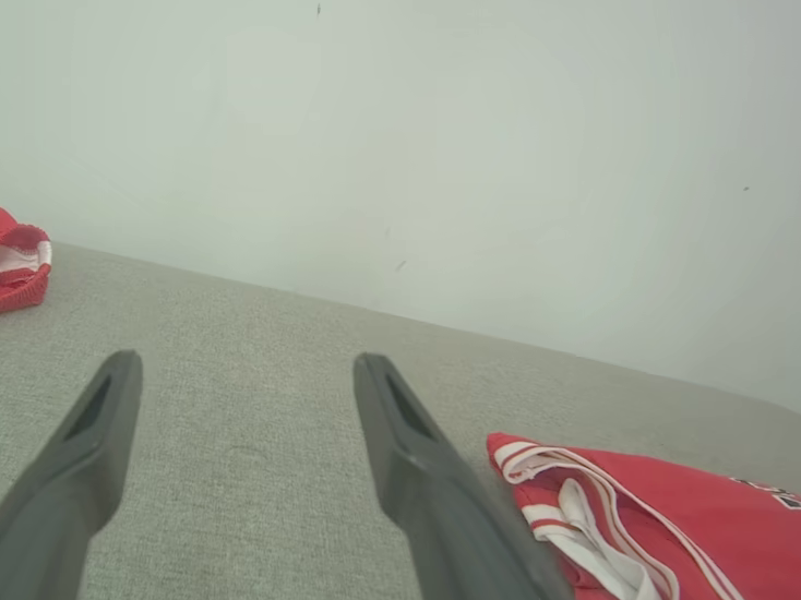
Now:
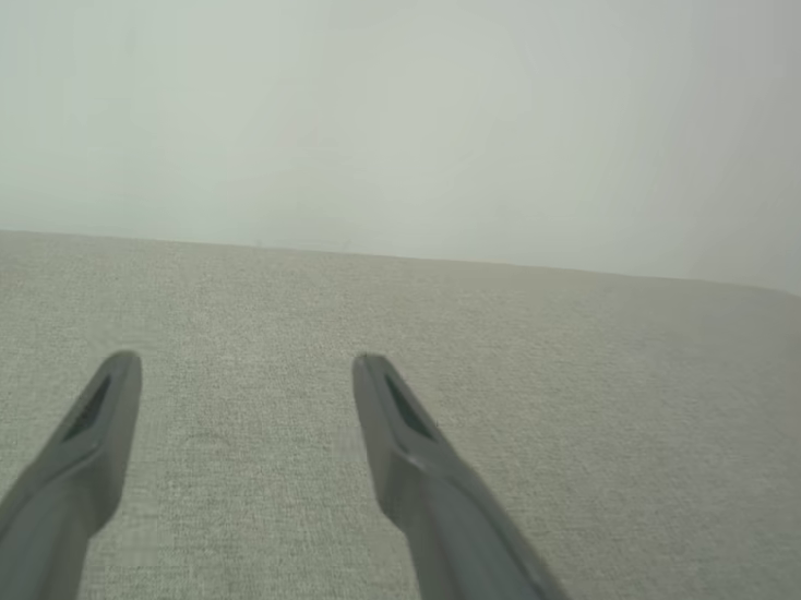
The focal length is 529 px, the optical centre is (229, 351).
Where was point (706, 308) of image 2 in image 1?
[705, 410]
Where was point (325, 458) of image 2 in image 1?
[347, 483]
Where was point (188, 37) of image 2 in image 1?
[263, 100]
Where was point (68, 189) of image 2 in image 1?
[132, 216]
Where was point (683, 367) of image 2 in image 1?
[673, 458]
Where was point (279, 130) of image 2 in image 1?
[332, 192]
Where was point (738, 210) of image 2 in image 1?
[752, 324]
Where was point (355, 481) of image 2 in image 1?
[370, 506]
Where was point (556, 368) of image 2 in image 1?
[556, 440]
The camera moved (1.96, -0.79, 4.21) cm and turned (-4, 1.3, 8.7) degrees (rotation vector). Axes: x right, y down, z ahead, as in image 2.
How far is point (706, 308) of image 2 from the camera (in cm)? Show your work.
Match in image 1: (705, 410)
Lens distortion: too large to triangulate
Estimated depth ≈ 41.3 cm
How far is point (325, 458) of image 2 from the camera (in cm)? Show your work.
Match in image 1: (347, 483)
Lens distortion: small
With the camera's turn undone = (347, 483) rotated by (4, -1.3, -8.7) degrees = (348, 426)
Shift in y = 426 − 458 = -32 px
Pixels from centre = 426 − 351 = 75 px
Depth = (focal length × move down − pixels from centre × move ahead) ÷ shift = (529 × (-0.79) − 75 × 4.21) ÷ (-32) = (-417.91 − 315.75) ÷ (-32) = -733.66 ÷ (-32) = 22.9 cm
